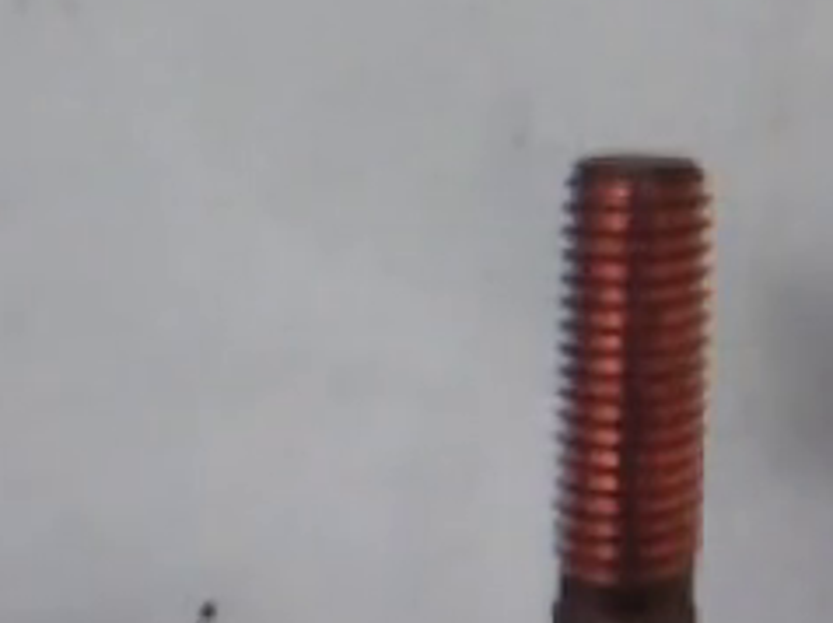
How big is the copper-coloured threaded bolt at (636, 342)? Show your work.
Physical size ≈ 2.6 cm
Edges: (625, 584), (645, 154)
Size in pixels = √((645 − 625)² + (584 − 154)²) = 430 px
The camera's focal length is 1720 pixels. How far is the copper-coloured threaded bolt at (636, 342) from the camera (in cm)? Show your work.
Depth = focal length × physical size ÷ size in pixels = 1720 × 2.6 ÷ 430 = 10.4 cm
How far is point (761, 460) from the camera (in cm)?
18.0
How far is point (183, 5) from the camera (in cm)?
17.0
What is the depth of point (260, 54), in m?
0.17
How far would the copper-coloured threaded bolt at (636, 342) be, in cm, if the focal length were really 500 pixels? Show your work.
Depth = focal length × physical size ÷ size in pixels = 500 × 2.6 ÷ 430 = 3.0 cm
